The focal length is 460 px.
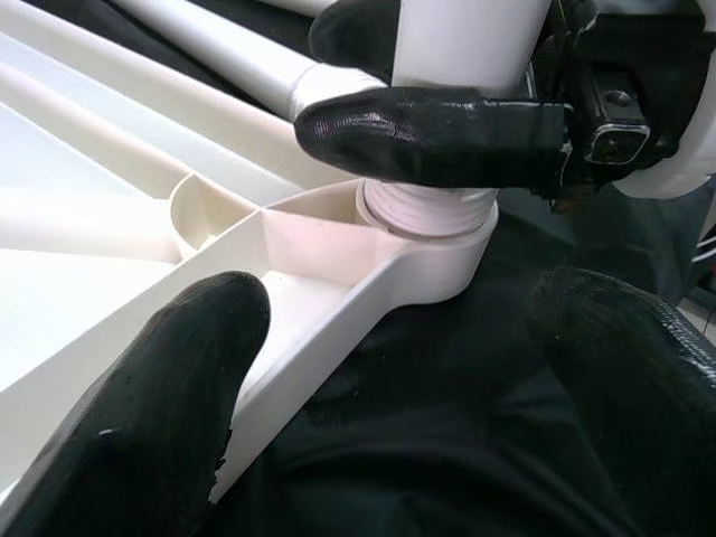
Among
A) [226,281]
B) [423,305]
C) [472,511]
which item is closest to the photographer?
[226,281]

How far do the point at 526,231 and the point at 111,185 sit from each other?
0.189 metres

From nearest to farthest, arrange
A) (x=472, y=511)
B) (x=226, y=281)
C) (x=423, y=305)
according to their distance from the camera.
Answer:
(x=226, y=281)
(x=472, y=511)
(x=423, y=305)

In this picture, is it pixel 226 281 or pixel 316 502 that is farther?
pixel 316 502

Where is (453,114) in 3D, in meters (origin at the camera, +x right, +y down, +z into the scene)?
(0.021, -0.036, 0.106)

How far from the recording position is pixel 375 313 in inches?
6.24

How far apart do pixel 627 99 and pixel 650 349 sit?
2.56 inches

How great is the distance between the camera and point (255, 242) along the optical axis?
15.9 centimetres

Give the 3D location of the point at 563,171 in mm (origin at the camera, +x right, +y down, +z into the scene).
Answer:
(50, -24, 114)

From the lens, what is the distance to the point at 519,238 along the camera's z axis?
0.213 m

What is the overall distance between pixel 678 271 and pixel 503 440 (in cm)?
13.0

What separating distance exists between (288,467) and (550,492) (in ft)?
0.254

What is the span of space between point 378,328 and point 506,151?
85mm

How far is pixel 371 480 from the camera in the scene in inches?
5.31

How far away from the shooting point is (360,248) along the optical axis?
0.155 m

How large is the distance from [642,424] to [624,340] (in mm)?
13

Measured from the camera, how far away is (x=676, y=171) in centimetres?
11.9

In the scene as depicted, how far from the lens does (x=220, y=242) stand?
0.151 meters

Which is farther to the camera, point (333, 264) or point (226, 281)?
point (333, 264)

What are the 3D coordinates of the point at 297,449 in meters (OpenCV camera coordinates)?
(-0.021, 0.055, 0.137)

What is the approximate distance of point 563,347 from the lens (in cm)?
8.6

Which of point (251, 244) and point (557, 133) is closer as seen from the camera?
point (557, 133)

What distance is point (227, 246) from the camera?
0.152 m
